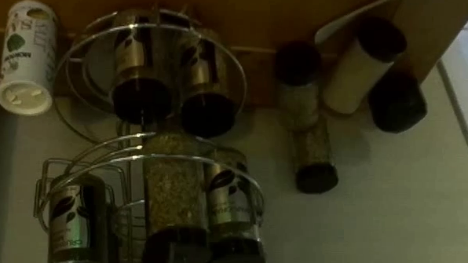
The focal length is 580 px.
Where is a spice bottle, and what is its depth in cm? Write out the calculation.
Pixel: (206, 101)
Edges: (181, 84), (227, 82)
Apparent size = sqrt((227 - 181)**2 + (84 - 82)**2) = 46 px
Physical size ~ 3.7 cm
Distance from the camera = focal length * physical size / apparent size = 580 * 3.7 / 46 = 46.7 cm
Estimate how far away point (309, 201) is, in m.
0.61
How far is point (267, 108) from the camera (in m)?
0.64
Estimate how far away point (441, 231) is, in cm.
62.4
